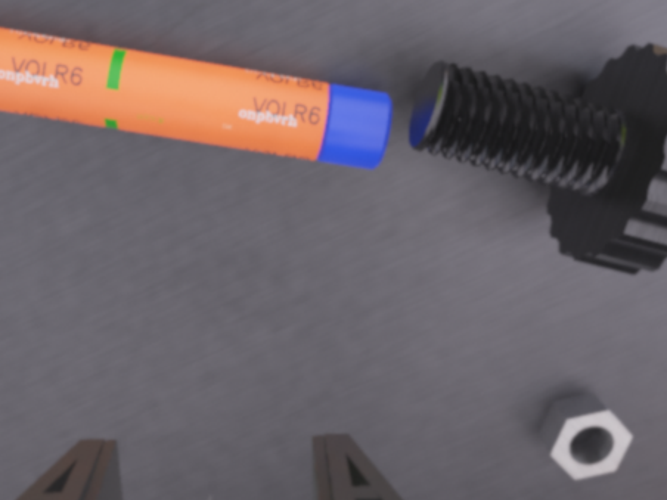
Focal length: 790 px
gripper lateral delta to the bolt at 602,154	right 0.078 m
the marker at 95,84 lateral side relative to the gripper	left
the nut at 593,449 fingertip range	0.133 m
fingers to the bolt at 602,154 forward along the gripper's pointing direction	0.049 m
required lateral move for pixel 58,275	left
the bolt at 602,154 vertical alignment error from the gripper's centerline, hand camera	up 0.044 m
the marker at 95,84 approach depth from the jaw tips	0.061 m
